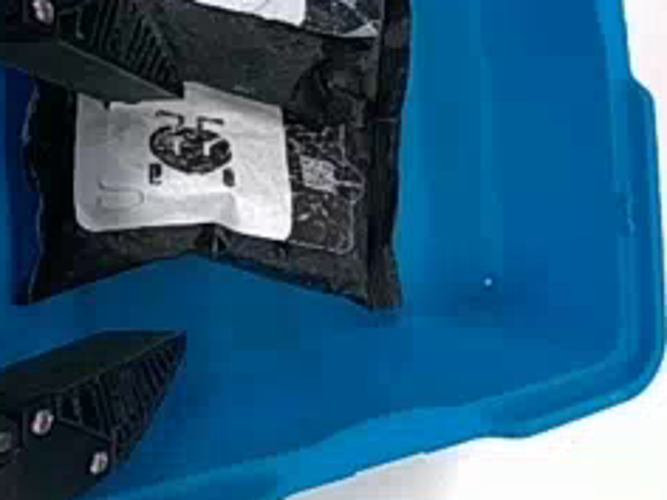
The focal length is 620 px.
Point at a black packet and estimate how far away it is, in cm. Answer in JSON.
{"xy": [193, 139], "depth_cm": 18.9}
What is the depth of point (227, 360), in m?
0.231
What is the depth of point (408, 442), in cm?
18.9
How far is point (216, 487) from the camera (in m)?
0.163
